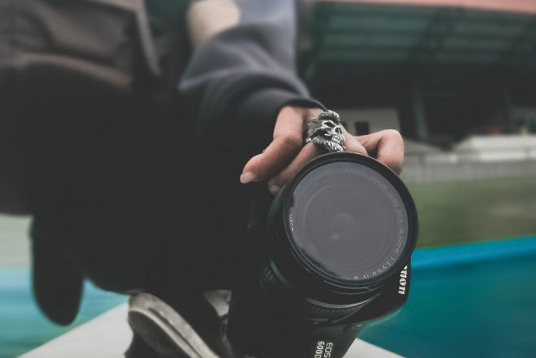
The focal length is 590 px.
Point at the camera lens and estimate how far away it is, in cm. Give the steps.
Pixel: (350, 221)
Edges: (299, 176), (398, 263)
Size in the image = sqrt((398 - 299)**2 + (263 - 176)**2) = 132 px
Actual size ~ 7.7 cm
Depth = focal length * actual size / size in the image = 590 * 7.7 / 132 = 34.4 cm
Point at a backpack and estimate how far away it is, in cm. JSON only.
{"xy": [19, 56], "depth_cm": 78.3}
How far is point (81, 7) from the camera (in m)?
0.82
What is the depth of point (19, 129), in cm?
82.6
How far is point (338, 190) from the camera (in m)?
0.34
